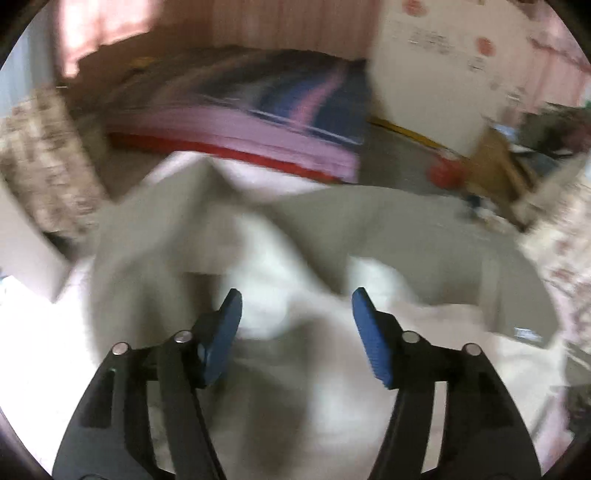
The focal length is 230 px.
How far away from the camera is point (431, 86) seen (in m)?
1.545

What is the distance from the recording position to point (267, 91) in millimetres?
991

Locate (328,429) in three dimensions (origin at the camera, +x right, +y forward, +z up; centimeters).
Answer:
(2.9, 14.8, -17.2)

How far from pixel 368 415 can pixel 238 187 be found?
12.38 inches

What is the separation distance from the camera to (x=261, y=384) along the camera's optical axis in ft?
0.551

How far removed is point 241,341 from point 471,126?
266.1 centimetres

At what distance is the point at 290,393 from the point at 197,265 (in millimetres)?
160

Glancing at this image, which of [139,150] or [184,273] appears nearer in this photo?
[184,273]

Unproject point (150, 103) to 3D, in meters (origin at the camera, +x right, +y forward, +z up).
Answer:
(-0.930, 1.051, 0.849)

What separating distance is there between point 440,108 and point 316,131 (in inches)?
68.42

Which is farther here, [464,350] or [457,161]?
[457,161]

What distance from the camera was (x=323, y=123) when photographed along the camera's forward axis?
932mm

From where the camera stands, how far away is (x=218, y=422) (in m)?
0.139

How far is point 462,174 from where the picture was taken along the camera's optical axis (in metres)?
1.466

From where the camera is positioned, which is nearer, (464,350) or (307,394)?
(464,350)

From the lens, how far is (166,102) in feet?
3.402

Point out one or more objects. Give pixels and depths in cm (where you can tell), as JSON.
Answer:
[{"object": "white board", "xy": [436, 74], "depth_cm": 142.4}, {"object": "jacket", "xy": [332, 229]}]

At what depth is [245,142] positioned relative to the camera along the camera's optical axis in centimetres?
112.0
